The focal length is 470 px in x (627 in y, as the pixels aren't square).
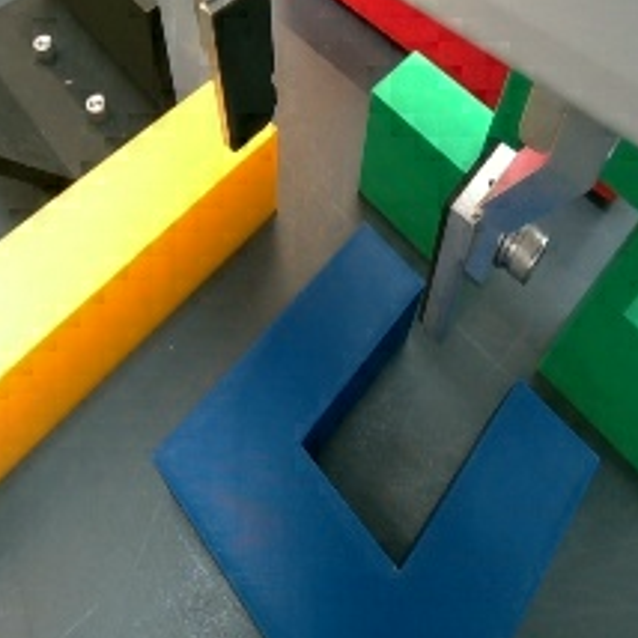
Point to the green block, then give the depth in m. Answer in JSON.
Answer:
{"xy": [451, 156], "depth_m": 0.176}

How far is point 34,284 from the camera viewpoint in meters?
0.15

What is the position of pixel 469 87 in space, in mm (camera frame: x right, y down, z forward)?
(81, -94, 249)

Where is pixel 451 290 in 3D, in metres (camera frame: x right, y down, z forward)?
(0.036, -0.006, 0.128)

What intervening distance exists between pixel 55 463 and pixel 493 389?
0.555 ft

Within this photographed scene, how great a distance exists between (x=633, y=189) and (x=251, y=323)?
13.6cm

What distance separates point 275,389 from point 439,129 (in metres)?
0.10

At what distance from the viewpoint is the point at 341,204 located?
0.731ft

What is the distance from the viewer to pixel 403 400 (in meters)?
0.18

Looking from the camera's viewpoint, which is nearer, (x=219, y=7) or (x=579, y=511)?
(x=219, y=7)

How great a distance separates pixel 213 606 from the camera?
15.3 cm

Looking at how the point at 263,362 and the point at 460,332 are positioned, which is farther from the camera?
the point at 460,332

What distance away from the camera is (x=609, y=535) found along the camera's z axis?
0.17 metres

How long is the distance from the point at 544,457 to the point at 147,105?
0.696ft

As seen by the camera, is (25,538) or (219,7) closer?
(219,7)

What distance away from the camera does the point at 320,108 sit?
248 mm

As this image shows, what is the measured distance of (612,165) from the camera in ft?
0.43

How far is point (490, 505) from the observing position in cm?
14.1
